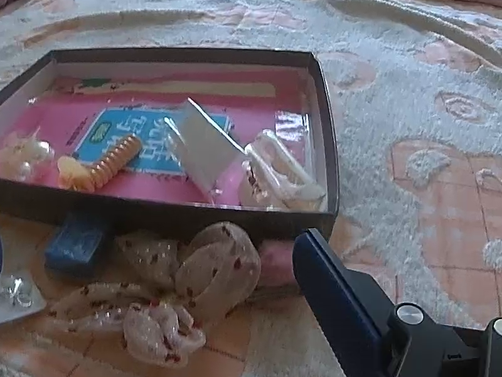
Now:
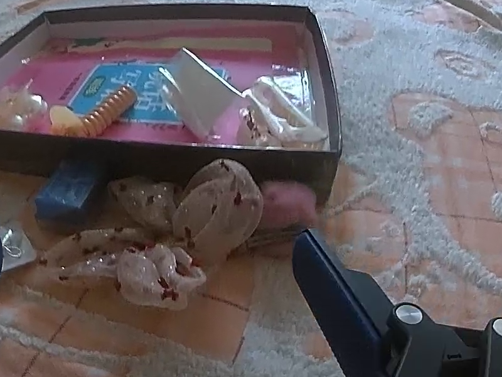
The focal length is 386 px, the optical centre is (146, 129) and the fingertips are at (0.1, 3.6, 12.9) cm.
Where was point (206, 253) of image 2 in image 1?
[206, 311]
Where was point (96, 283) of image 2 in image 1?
[103, 335]
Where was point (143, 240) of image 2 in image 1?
[147, 296]
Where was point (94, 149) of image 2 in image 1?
[100, 203]
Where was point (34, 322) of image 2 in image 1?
[44, 367]
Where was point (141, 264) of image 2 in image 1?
[146, 324]
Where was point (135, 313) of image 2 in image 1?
[139, 365]
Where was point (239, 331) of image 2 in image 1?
out of view
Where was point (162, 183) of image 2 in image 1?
[166, 240]
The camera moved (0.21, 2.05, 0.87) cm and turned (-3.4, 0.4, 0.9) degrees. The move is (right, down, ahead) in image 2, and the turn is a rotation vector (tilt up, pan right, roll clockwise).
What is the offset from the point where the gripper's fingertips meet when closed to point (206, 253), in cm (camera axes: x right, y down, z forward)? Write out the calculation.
In image 1: (206, 311)
Lens distortion: too large to triangulate
Depth by eye ≈ 15.4 cm
Right of the camera ≈ 2.5 cm
Down from the camera ≈ 5.2 cm
Offset = (right, down, depth) - fingertips = (2.5, 5.2, 15.4) - (0.1, 3.6, 12.9) = (2.4, 1.6, 2.5) cm
Would the fingertips close on that exact spot? no
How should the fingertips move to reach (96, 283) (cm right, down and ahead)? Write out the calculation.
In image 1: (103, 335)
Lens distortion: too large to triangulate
Depth by eye ≈ 17.7 cm
Right of the camera ≈ -2.4 cm
Down from the camera ≈ 7.5 cm
Offset = (right, down, depth) - fingertips = (-2.4, 7.5, 17.7) - (0.1, 3.6, 12.9) = (-2.5, 3.9, 4.8) cm
Would the fingertips close on that exact spot? no
